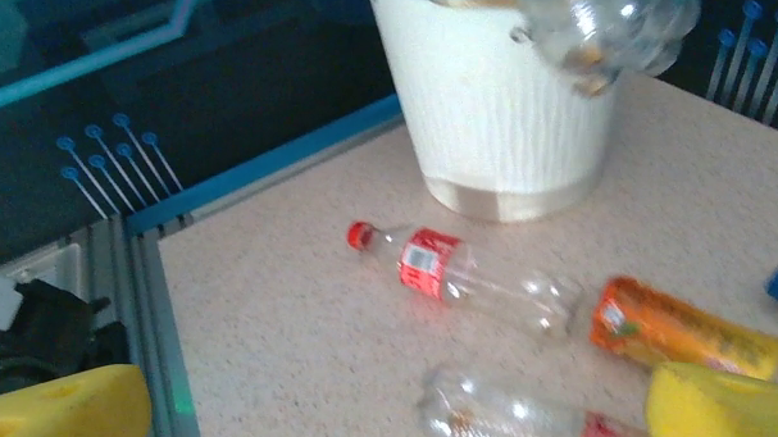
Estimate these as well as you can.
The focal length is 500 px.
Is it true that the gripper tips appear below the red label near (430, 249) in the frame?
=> Yes.
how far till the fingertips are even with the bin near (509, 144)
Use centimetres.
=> 37.1 centimeters ahead.
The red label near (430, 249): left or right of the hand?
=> Right for the red label near (430, 249).
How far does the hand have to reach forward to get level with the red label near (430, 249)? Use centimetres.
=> Close to 33.4 centimeters.
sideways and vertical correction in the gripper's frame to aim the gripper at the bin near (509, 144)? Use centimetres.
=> The sideways and vertical offset from the gripper's axis to the bin near (509, 144) is 10.9 centimeters to the right and 8.3 centimeters down.
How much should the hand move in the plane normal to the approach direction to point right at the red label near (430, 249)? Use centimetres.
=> The sideways and vertical offset from the gripper's axis to the red label near (430, 249) is 3.6 centimeters to the right and 17.3 centimeters down.
